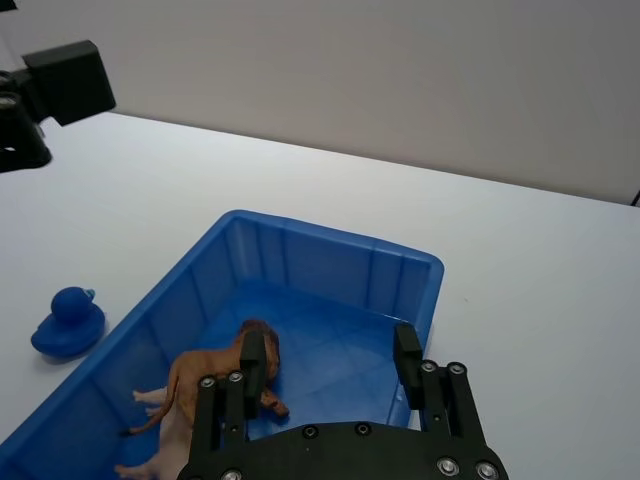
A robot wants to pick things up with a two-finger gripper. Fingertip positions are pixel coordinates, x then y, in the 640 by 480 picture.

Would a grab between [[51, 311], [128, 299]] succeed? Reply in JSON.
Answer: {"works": true}

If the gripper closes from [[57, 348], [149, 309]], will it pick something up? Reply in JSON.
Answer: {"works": false, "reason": "slips"}

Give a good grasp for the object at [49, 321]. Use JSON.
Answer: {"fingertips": [[34, 323], [112, 325]]}

